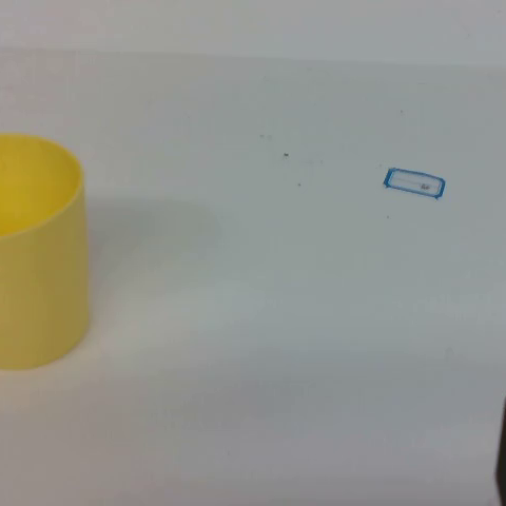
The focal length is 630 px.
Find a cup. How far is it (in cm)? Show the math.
Location: (23, 211)
Opposite edges: (25, 135), (25, 368)
Apparent size = 368 - 135 = 233 px
True size ≈ 10.0 cm
Distance = focal length * true size / apparent size = 630 * 10.0 / 233 = 27.0 cm
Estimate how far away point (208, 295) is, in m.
0.311
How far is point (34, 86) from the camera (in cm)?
43.9
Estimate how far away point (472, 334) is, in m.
0.305
